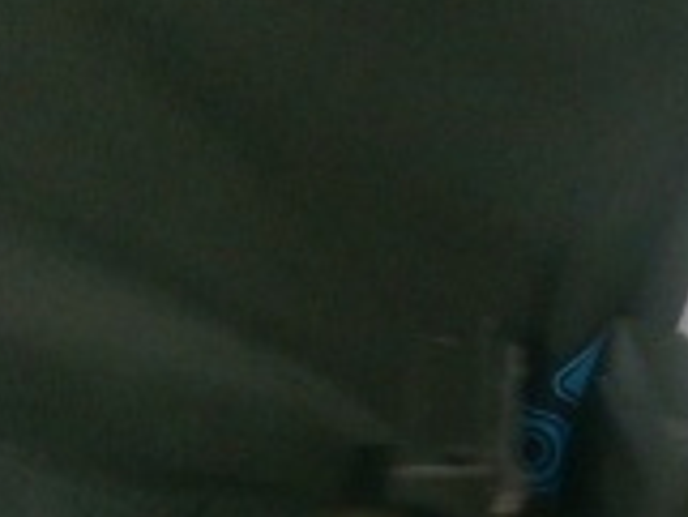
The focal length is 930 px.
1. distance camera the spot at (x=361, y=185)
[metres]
Around 0.123m
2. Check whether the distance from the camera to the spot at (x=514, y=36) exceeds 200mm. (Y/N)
N
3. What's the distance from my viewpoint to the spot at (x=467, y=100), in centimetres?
Around 11.9cm
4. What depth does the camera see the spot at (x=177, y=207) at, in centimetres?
Around 13.1cm
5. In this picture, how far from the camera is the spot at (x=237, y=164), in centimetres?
Around 12.9cm
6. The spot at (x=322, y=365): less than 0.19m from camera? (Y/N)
Y
